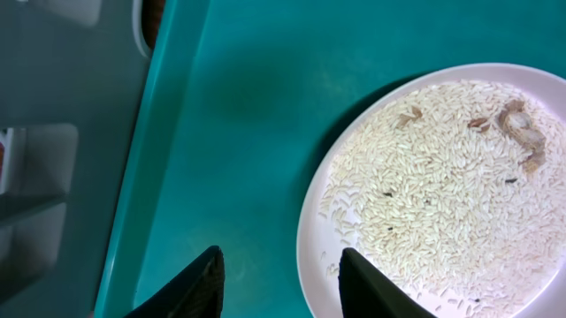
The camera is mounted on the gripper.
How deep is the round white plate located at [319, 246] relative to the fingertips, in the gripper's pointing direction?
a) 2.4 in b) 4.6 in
a)
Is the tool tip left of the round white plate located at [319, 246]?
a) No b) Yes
b)
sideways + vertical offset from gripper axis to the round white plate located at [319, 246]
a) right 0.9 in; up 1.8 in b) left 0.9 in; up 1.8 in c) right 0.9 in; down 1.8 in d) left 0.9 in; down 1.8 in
c)
